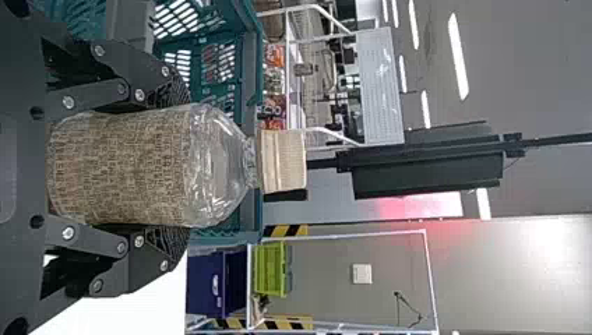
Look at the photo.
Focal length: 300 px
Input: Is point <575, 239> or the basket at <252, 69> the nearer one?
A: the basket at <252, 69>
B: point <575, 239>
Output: A
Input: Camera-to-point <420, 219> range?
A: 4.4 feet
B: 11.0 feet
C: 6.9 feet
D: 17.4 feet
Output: C
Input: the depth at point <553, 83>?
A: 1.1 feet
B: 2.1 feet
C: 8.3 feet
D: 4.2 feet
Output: C
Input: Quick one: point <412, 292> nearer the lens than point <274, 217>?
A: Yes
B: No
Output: A
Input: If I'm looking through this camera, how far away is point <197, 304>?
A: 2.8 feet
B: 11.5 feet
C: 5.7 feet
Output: C
